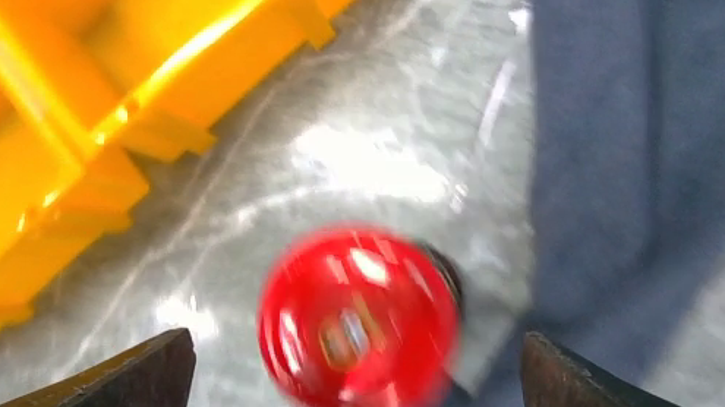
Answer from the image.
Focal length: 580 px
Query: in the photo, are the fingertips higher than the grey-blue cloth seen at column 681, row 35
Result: no
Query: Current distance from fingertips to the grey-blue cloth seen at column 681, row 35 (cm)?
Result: 24.2
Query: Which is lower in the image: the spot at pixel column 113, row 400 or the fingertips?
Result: the spot at pixel column 113, row 400
